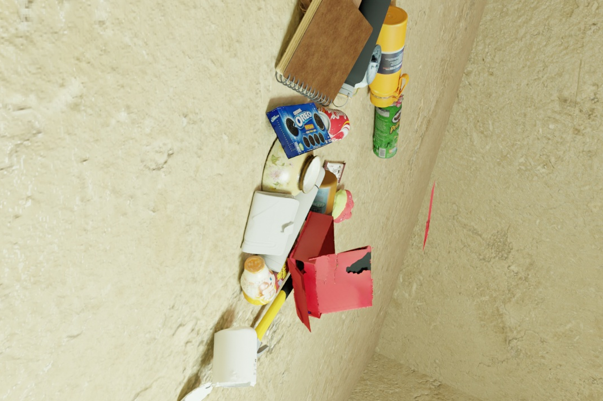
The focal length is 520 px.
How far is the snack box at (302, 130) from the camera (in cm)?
87.2
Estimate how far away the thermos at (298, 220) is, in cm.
100.8
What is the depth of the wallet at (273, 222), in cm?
90.3
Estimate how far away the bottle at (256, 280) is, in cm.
94.4
